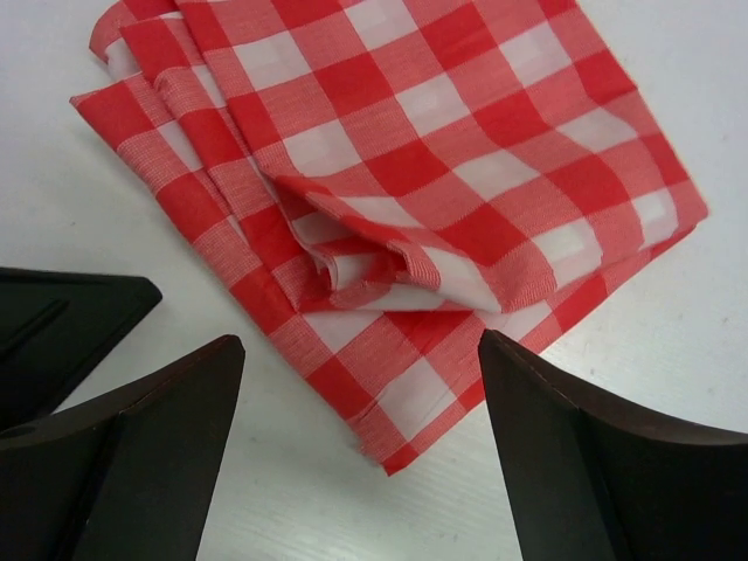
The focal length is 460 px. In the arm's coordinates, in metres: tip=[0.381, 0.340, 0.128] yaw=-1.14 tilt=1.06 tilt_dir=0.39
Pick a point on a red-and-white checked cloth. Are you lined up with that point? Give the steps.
Red-and-white checked cloth: at (403, 175)
Spot straight below the gripper: (356, 352)
Offset right in the image ≈ 0.024 m
Offset up in the image ≈ 0.085 m
Image right, in the arm's axes = (cos(yaw), sin(yaw)) = (cos(-1.14), sin(-1.14)) = (0.418, -0.909)
Image up, in the arm's axes = (-sin(yaw), cos(yaw)) = (0.909, 0.418)
Move = offset right × image right + offset up × image up = 0.024 × (0.418, -0.909) + 0.085 × (0.909, 0.418) = (0.087, 0.014) m
New position = tip + move = (0.381, 0.340) + (0.087, 0.014) = (0.468, 0.354) m
Distance to move = √(0.087² + 0.014²) = 0.088 m
Lined up (within 0.02 m)? 0.088 ≥ 0.02, so no
